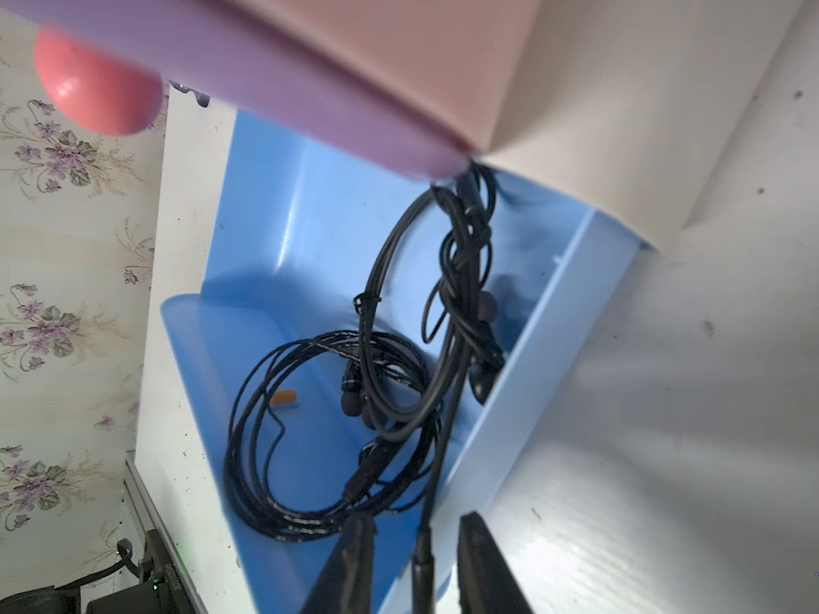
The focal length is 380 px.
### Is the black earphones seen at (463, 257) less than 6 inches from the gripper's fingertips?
Yes.

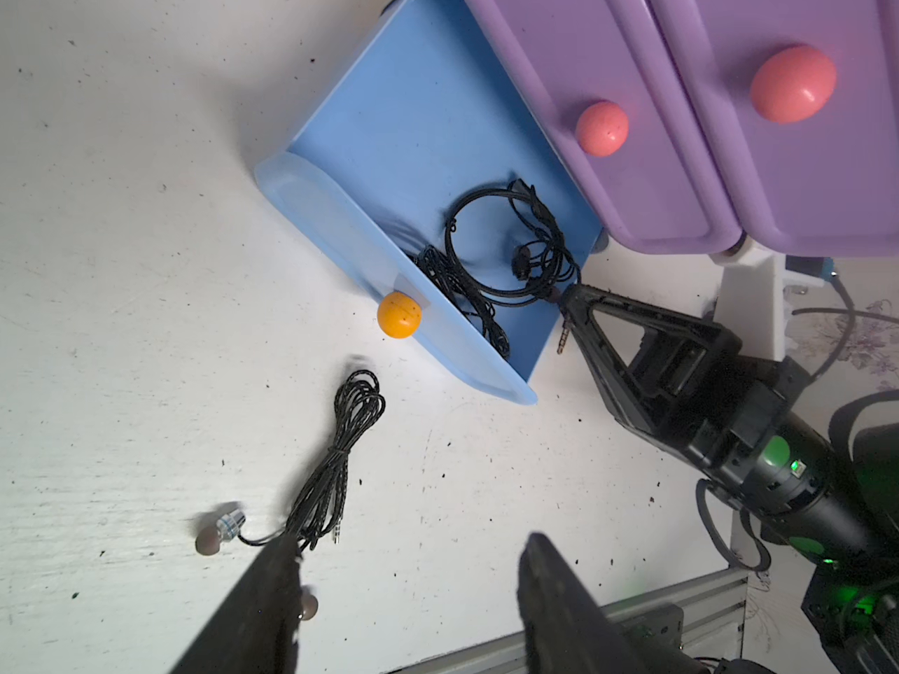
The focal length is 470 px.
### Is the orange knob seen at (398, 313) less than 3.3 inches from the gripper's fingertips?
No.

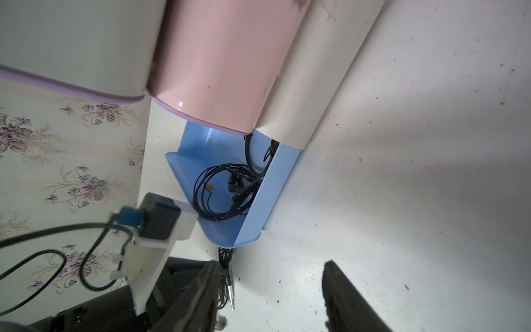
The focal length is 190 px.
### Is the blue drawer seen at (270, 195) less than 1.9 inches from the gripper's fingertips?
No.

